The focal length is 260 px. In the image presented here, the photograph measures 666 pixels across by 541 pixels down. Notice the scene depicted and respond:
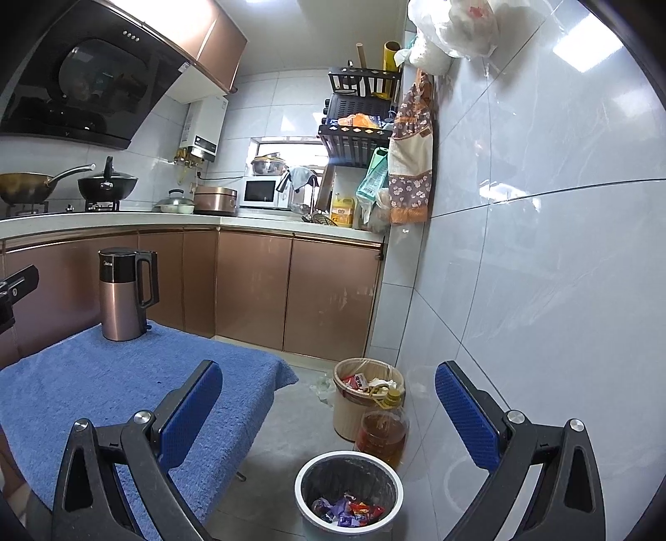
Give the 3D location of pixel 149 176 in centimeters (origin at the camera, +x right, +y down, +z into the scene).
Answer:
(-113.8, -72.2, 121.9)

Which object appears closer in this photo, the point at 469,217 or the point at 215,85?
the point at 469,217

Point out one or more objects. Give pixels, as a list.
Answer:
- wrappers [348, 510]

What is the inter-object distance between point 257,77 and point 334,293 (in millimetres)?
1986

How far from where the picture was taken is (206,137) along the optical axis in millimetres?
1484

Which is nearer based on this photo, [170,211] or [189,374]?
[189,374]

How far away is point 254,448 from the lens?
790 millimetres

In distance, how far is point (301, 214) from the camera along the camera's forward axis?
170.9 centimetres

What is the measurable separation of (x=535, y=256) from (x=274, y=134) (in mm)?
1969

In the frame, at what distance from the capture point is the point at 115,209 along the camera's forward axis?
2.689 ft

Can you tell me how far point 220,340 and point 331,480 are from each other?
1.124 m

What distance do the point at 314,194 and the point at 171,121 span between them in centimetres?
118.7

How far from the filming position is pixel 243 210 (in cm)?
181.6

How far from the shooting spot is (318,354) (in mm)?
1385

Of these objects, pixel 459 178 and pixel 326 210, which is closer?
pixel 459 178

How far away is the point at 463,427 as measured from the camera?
0.267ft

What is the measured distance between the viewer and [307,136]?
1.671 metres

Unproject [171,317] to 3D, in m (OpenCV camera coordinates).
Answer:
(-0.725, 0.129, 1.023)
